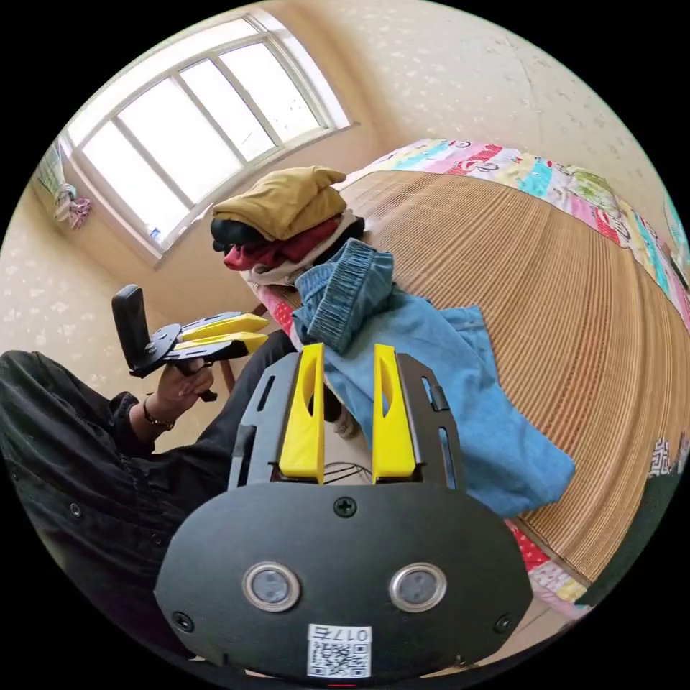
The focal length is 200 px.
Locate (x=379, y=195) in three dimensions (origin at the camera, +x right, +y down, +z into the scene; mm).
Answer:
(119, -553, 573)

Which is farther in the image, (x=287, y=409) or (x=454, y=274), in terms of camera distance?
(x=454, y=274)

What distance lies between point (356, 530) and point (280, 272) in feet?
1.51

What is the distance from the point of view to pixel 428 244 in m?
0.38

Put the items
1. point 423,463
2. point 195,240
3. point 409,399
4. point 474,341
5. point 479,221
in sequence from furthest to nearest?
point 195,240 → point 479,221 → point 474,341 → point 409,399 → point 423,463

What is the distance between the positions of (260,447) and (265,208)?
1.404 ft

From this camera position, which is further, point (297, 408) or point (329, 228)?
point (329, 228)

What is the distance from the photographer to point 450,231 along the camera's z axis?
0.38m

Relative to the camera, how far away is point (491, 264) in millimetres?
305

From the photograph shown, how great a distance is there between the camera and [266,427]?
0.07 m

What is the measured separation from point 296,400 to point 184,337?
9.95 inches

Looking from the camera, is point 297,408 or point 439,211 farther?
point 439,211

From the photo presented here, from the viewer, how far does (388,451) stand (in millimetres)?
63

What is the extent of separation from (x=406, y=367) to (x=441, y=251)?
1.263 feet

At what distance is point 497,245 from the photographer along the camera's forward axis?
0.32 meters

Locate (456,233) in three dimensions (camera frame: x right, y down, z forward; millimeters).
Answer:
(253, -272, 370)

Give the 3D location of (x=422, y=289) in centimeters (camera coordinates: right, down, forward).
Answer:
(14.0, -11.5, 33.8)

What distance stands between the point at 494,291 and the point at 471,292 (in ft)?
0.14

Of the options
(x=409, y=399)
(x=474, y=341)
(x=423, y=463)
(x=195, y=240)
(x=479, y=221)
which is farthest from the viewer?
(x=195, y=240)

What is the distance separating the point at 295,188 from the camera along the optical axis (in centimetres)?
34.0

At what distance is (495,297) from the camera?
0.915 ft

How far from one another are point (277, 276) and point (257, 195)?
18.6cm

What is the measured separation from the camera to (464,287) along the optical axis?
1.010 ft
